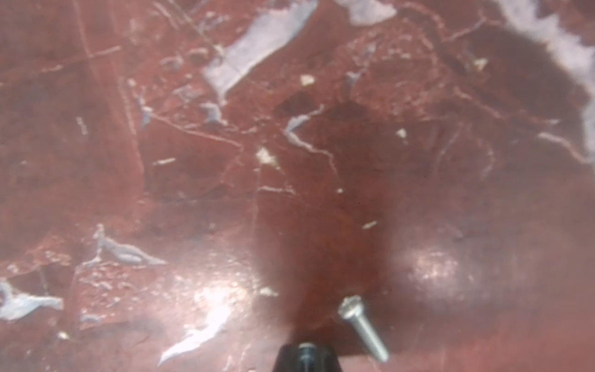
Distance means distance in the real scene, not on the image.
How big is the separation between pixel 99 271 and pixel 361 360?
89 millimetres

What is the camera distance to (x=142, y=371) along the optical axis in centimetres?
11.2

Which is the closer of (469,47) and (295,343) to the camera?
(469,47)

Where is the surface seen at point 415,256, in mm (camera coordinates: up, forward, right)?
(-19, 90, 35)

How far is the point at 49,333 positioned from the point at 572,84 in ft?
0.572

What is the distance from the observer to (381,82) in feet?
0.258

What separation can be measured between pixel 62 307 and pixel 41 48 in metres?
0.077

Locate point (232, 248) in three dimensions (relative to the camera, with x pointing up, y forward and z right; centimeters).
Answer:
(-1.8, 9.5, -2.0)

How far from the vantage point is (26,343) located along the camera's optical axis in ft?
0.371

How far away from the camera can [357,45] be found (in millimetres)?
77

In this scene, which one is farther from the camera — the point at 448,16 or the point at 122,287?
the point at 122,287

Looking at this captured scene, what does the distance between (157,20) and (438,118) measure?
0.249 feet

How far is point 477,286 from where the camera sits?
3.58 inches

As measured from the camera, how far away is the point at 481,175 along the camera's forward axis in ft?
0.270

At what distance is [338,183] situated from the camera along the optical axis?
8.7 cm

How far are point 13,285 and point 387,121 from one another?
0.131m

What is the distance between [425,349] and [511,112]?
0.231ft

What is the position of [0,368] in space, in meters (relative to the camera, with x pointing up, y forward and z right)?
(-0.063, 0.118, -0.110)

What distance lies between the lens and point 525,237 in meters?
0.086

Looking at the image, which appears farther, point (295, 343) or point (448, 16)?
point (295, 343)

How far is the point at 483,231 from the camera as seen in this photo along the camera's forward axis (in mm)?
86
